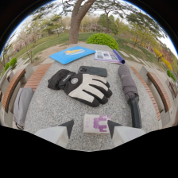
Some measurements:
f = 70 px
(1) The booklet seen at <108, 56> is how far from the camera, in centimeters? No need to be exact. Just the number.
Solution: 52
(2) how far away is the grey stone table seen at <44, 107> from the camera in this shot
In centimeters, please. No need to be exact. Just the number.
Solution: 20
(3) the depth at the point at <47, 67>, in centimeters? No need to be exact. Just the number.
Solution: 100
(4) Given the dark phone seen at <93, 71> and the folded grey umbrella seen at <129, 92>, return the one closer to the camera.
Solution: folded grey umbrella
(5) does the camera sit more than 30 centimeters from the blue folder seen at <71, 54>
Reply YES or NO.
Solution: YES
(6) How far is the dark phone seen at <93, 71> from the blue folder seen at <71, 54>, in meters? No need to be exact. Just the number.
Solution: 0.25
